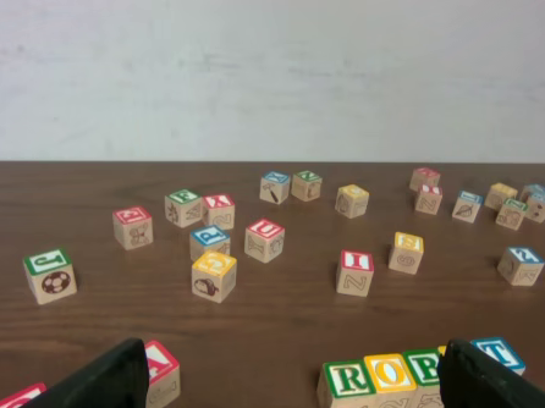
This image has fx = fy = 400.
can u tell if the cube located at (x=521, y=266) is left or right of gripper
Answer in JSON. -> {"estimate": "right"}
Is the block located at (x=48, y=266) leftward or rightward of the gripper? Answer in JSON. -> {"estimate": "left"}
How far forward along the gripper's axis does the cube located at (x=521, y=266) sit relative to the gripper's fingertips (cm)? A rough figure will do. Answer in JSON. -> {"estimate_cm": 28}
What advance is still needed to bring the fingertips level with the block located at (x=48, y=266) (cm)? A rough figure will do. Answer in JSON. -> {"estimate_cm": 20}
